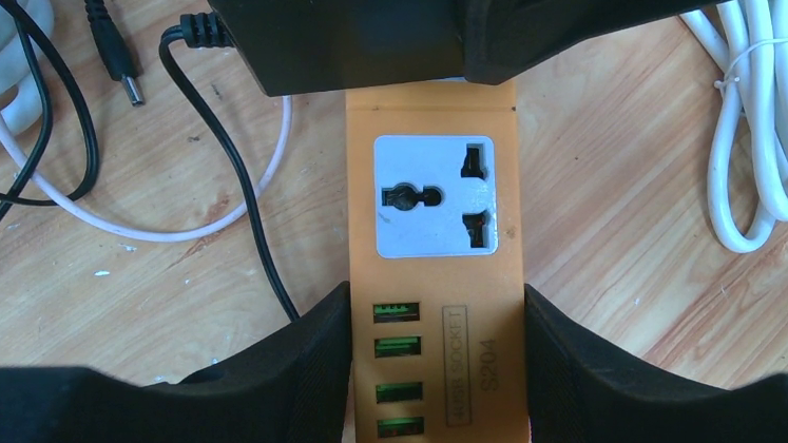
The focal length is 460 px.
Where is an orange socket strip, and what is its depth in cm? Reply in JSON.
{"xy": [437, 305], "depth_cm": 12.6}
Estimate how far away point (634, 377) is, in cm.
7.6
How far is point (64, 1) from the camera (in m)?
0.151
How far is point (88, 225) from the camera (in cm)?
14.4
